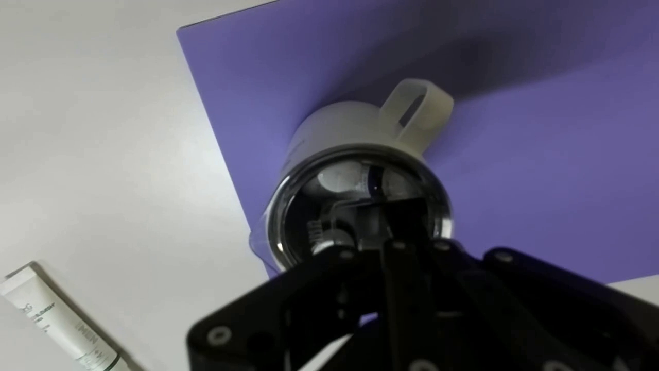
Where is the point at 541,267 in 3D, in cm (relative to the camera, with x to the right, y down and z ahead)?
(6.4, 2.5, 11.6)

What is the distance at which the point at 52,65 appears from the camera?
0.24 meters

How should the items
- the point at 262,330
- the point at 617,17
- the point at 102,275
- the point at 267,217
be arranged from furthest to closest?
the point at 102,275 > the point at 617,17 > the point at 267,217 > the point at 262,330

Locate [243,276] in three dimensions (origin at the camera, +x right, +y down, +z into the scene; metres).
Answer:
(-0.071, 0.072, 0.304)

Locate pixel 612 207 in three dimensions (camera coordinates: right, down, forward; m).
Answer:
(0.207, 0.015, 0.278)

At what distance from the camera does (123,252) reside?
295mm

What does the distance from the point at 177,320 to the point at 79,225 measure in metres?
0.11

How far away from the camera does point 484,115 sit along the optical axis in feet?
0.82

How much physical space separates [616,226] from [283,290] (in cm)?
29.2

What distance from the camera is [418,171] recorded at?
16.1cm

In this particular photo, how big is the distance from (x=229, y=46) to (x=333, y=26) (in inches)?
2.56

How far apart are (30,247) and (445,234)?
1.017ft

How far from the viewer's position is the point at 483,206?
0.911ft

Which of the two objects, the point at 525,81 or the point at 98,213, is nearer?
the point at 525,81

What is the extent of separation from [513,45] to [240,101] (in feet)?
0.57

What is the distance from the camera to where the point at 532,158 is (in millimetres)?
263

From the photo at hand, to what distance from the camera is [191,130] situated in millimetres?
254

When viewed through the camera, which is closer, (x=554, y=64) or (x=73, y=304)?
(x=554, y=64)

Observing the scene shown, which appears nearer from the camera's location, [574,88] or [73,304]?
[574,88]

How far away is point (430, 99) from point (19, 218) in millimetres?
306

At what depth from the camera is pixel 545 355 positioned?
0.238 feet

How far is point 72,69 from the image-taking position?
239 millimetres

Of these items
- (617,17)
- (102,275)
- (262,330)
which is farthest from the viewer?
(102,275)
